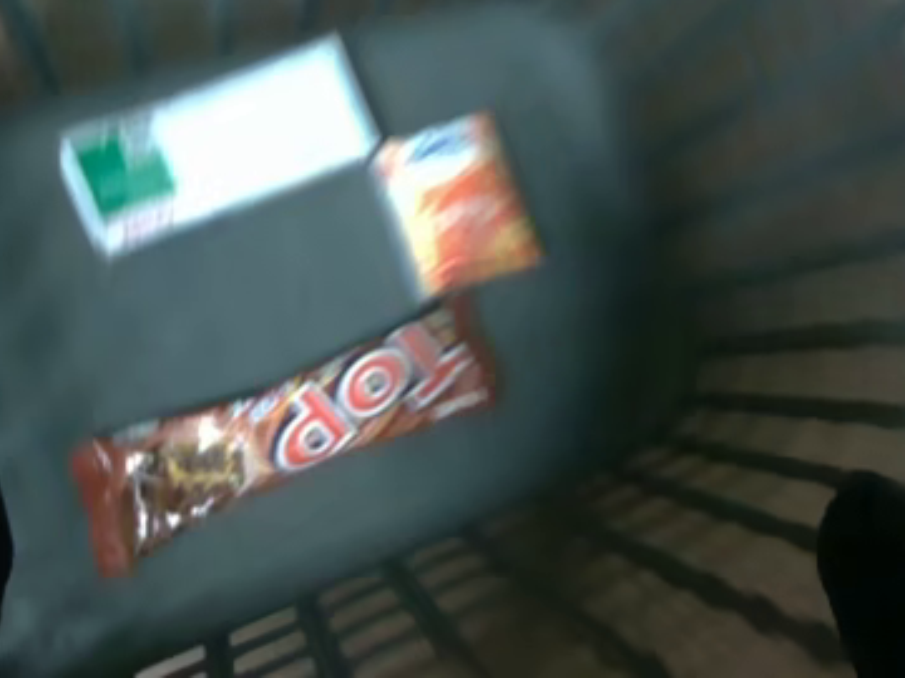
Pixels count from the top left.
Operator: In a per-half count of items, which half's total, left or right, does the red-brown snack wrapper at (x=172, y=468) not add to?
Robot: right
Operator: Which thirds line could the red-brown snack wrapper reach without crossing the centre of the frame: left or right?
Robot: left
